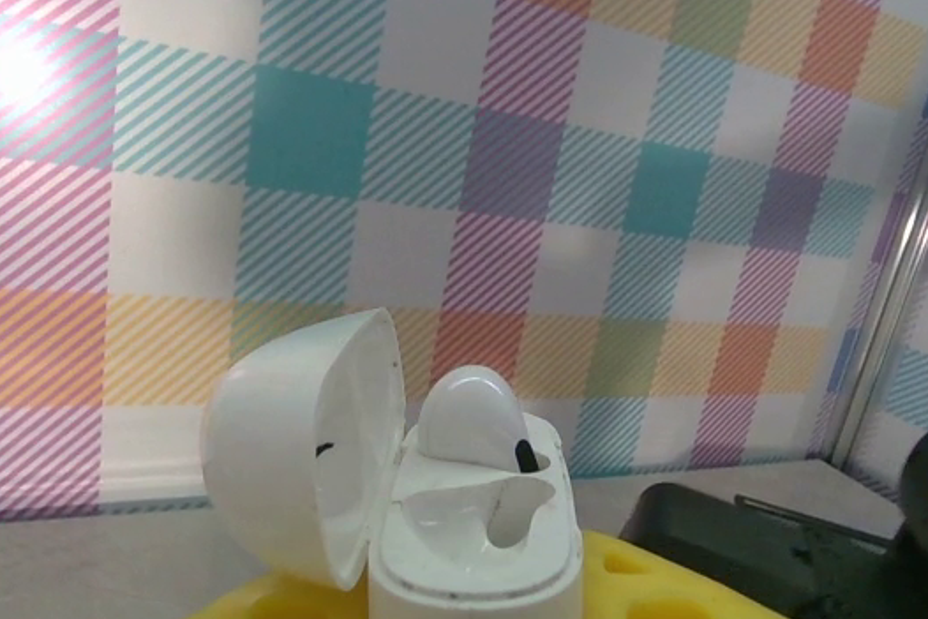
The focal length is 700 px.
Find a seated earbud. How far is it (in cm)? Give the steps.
Location: (471, 420)
Opposite edges: (423, 407), (525, 424)
Size in the image = sqrt((525 - 423)^2 + (424 - 407)^2) = 103 px
True size: about 1.2 cm
Distance from the camera = focal length * true size / size in the image = 700 * 1.2 / 103 = 8.2 cm
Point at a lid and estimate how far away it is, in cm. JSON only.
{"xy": [302, 424], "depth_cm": 6.0}
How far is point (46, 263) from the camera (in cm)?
47.1
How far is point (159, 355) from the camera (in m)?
0.521
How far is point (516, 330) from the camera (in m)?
0.654
